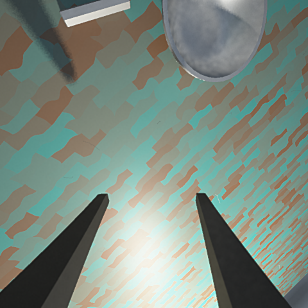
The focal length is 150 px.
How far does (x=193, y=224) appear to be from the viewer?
8.00 inches

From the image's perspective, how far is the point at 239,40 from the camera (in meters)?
0.122

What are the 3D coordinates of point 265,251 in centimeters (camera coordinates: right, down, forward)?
(23.0, 19.8, 29.0)

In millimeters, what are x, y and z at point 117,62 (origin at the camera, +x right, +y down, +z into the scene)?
(-28, -71, 119)

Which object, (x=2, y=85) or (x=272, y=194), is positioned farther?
(x=272, y=194)

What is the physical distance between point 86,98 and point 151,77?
0.182 feet

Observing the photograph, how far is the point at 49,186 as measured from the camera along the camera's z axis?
5.39 inches

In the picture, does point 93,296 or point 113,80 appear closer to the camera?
point 113,80

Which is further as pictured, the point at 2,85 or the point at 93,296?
the point at 93,296

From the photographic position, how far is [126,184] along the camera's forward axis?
0.511 feet

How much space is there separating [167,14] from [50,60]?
0.273 ft

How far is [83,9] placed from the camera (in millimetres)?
99

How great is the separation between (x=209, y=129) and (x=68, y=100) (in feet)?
0.433

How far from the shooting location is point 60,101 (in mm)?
118

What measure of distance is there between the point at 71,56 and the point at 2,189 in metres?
0.116

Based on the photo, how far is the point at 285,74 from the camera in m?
0.163

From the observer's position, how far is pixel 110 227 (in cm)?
16.8
